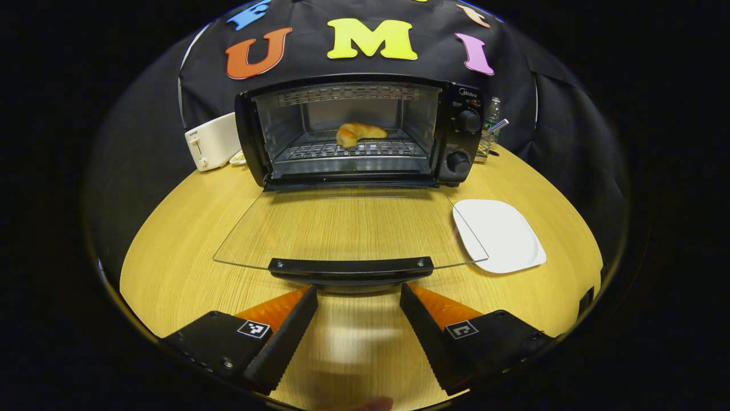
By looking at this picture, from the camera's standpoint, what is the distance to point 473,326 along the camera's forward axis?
6.1 cm

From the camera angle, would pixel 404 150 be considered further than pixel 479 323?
Yes

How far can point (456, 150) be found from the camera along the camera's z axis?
223 mm

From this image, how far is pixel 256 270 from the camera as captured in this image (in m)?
0.167

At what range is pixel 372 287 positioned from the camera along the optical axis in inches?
5.63

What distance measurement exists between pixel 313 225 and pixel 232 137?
451mm

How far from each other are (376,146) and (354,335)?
315mm

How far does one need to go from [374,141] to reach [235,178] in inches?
12.19

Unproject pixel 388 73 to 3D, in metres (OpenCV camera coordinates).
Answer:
(0.031, -0.181, 0.156)

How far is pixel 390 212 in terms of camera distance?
0.239 m

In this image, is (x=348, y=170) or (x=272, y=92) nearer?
(x=272, y=92)

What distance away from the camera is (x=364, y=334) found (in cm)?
12.0

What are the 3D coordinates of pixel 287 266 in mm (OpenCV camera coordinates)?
(-62, 53, 134)

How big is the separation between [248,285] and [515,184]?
513 millimetres

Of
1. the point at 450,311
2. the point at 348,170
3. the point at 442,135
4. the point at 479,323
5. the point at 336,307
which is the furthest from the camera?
the point at 348,170

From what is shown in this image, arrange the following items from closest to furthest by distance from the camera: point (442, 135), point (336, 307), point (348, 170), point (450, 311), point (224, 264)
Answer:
point (450, 311) → point (336, 307) → point (224, 264) → point (442, 135) → point (348, 170)

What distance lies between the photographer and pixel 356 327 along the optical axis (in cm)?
12.5

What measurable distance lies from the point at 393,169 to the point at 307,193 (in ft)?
0.456

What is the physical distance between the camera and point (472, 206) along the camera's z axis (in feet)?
0.780

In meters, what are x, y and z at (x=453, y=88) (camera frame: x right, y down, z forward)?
(0.114, -0.173, 0.158)

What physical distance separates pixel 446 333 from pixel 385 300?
0.089m

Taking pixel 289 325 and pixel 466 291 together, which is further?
pixel 466 291

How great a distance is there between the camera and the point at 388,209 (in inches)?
9.61
